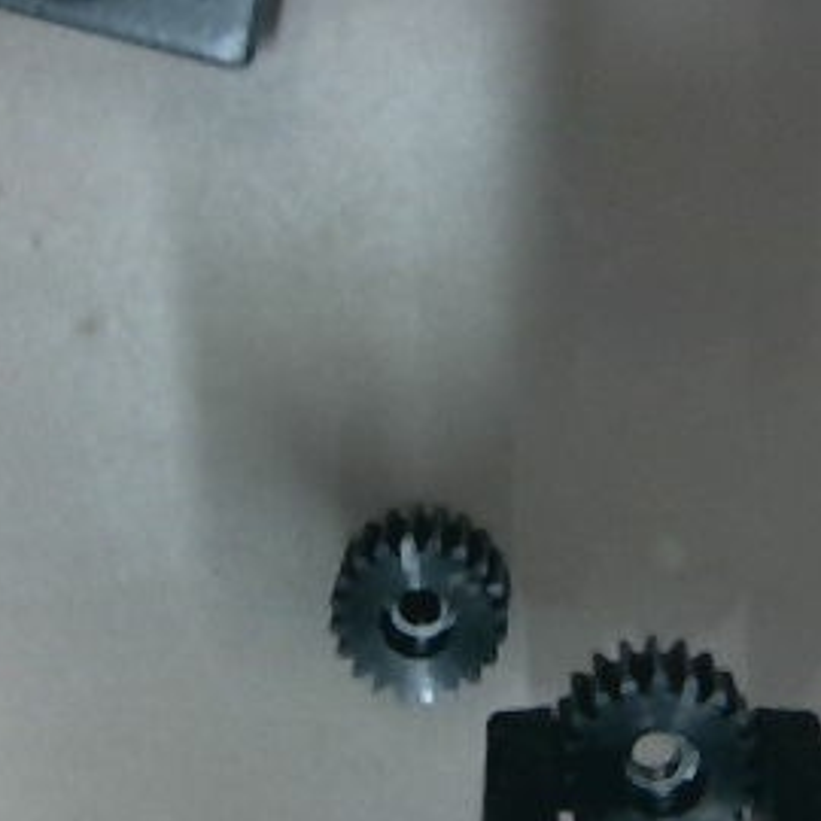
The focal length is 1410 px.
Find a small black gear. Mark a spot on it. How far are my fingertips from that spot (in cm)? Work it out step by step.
Where the fingertips would meet: at (652, 800), depth: about 16.0 cm
Small black gear: at (661, 752), depth: about 15.4 cm
Forward = object depth - fingertip depth = 15.4 - 16.0 = -0.6 cm
Right of the fingertips: about 0.0 cm
Down from the fingertips: about -0.8 cm
Straight-line distance = sqrt(forward^2 + right^2 + down^2) = sqrt((-0.6)^2 + 0.0^2 + (-0.8)^2) = 1.0 cm
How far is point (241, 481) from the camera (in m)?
0.176
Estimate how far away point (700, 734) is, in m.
0.147
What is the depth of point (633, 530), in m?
0.178
